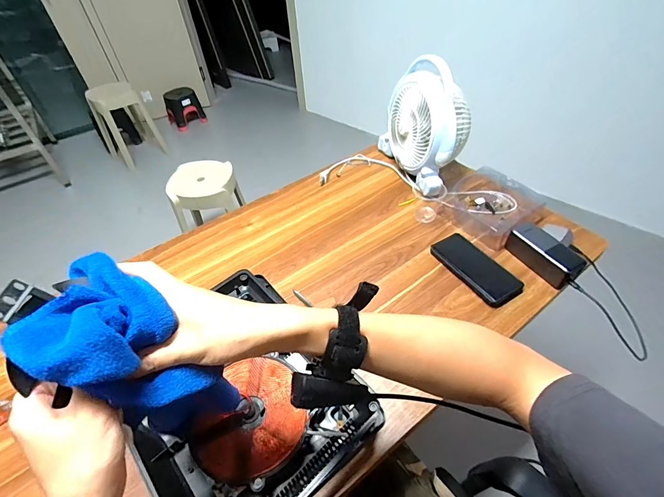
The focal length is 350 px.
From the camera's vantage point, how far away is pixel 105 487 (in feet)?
0.824

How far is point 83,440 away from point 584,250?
0.822 m

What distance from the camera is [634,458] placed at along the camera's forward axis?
245mm

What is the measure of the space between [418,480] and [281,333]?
0.464 m

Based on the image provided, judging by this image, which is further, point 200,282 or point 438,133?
point 438,133

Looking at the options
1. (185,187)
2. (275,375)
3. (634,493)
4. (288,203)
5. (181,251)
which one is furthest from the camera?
(185,187)

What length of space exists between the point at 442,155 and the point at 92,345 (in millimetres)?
716

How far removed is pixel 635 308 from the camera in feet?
5.957

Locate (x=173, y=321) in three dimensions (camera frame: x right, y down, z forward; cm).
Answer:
(-13.0, 6.0, 29.0)

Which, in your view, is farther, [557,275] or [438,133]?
[438,133]

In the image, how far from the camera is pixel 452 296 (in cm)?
64.0

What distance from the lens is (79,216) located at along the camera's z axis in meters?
2.212

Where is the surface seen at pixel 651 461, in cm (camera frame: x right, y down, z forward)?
(21.7, 14.5, 23.9)

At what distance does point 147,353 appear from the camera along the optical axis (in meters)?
0.288

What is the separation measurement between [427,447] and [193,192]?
1.179 metres

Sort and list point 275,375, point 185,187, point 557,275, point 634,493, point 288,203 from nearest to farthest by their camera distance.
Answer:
point 634,493 → point 275,375 → point 557,275 → point 288,203 → point 185,187

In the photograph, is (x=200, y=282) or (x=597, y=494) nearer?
(x=597, y=494)

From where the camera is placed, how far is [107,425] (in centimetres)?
25.8

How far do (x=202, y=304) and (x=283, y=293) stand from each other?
1.160 feet

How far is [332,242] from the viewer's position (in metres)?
0.754

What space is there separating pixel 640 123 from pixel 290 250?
859 mm

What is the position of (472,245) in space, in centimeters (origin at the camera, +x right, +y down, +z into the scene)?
(28.7, -0.7, 71.6)

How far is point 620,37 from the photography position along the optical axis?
2.162 ft
